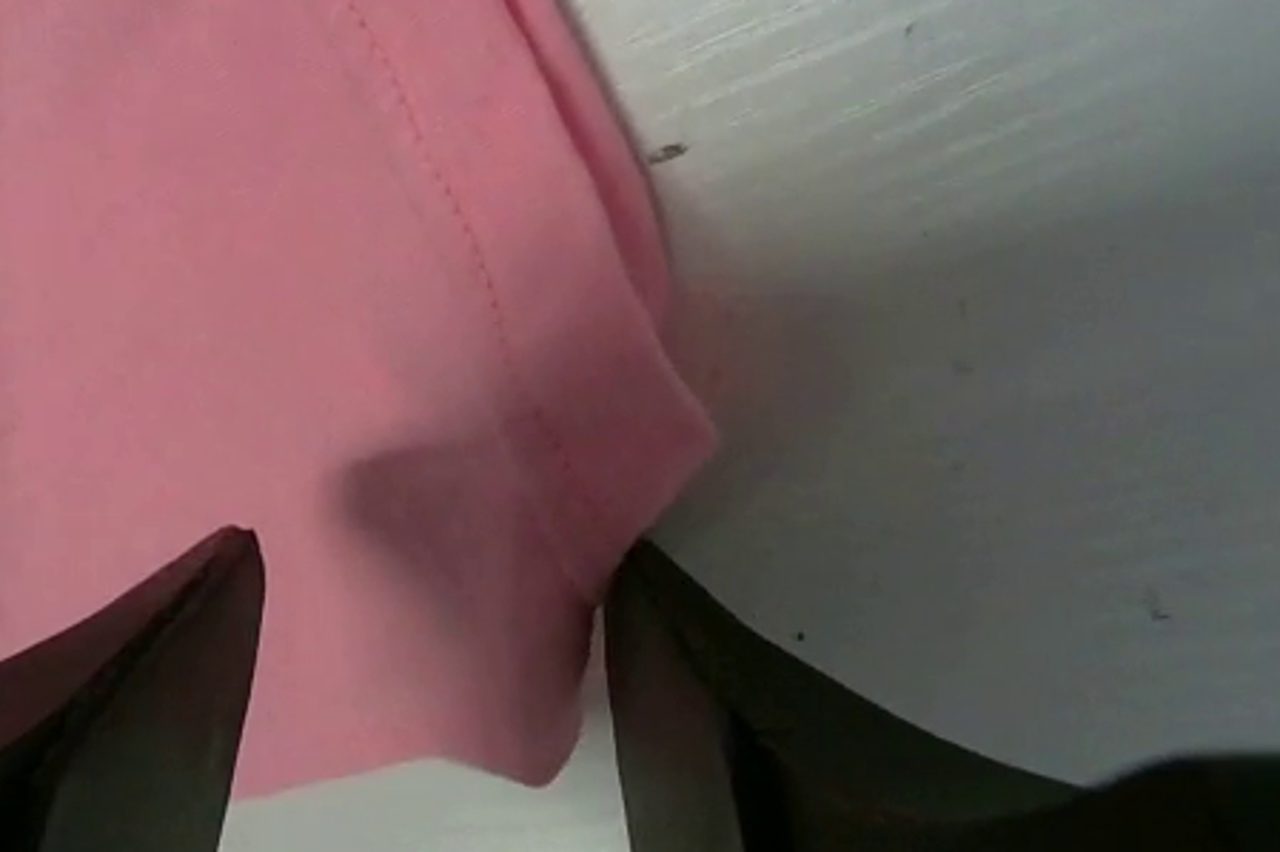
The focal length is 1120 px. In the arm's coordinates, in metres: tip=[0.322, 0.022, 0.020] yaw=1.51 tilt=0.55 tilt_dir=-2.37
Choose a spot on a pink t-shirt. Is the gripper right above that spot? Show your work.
Pink t-shirt: pixel (101, 158)
Where the gripper would land: (462, 518)
Offset right in the picture ≈ -0.055 m
Offset up in the picture ≈ 0.044 m
Picture right, in the arm's axes = (cos(yaw), sin(yaw)) = (cos(1.51), sin(1.51)) = (0.061, 0.998)
Picture up, in the arm's axes = (-sin(yaw), cos(yaw)) = (-0.998, 0.061)
Move = offset right * picture right + offset up * picture up = -0.055 * (0.061, 0.998) + 0.044 * (-0.998, 0.061) = (-0.047, -0.052) m
Target = tip + move = (0.322, 0.022) + (-0.047, -0.052) = (0.275, -0.030) m
Distance to move = sqrt((-0.047)^2 + (-0.052)^2) = 0.070 m
Lined up (within 0.02 m)? 0.070 >= 0.02, so no
